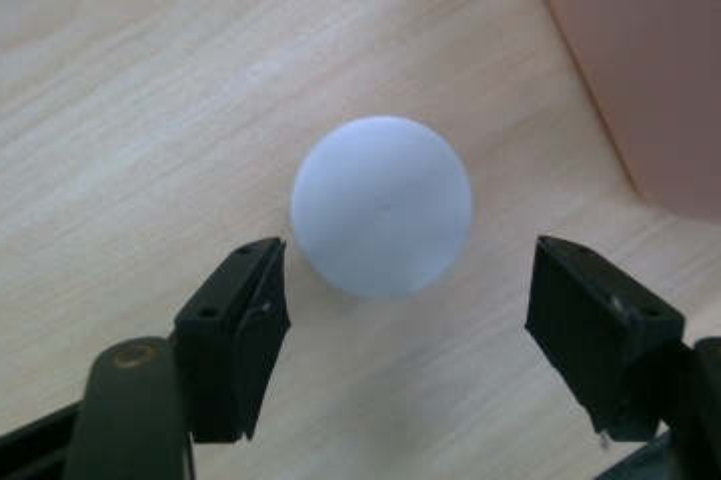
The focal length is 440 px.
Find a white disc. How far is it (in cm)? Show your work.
Pixel: (383, 195)
Endpoints: (317, 270), (446, 142)
Size in pixels = sqrt((446 - 317)**2 + (270 - 142)**2) = 182 px
Actual size ~ 3.9 cm
Distance from the camera = focal length * actual size / size in pixels = 440 * 3.9 / 182 = 9.4 cm
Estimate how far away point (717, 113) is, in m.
0.111
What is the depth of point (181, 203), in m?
0.138
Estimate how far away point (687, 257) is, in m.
0.172
